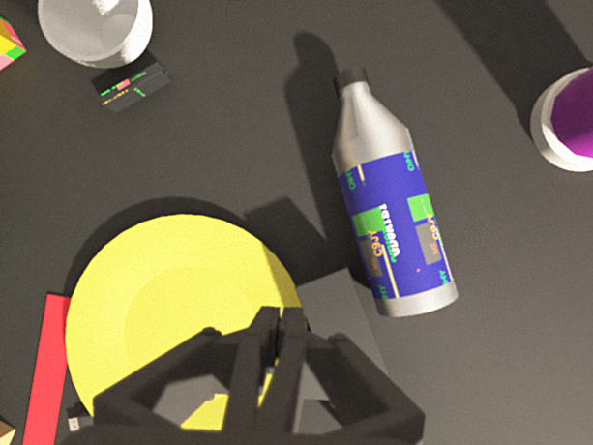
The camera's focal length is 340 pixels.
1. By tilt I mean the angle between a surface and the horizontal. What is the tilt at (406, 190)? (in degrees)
20°
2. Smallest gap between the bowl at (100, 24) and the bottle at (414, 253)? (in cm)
17.8 cm
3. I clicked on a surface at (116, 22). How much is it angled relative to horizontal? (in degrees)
0°
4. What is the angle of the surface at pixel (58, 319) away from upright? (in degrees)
90°
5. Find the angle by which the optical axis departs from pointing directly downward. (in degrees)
6°
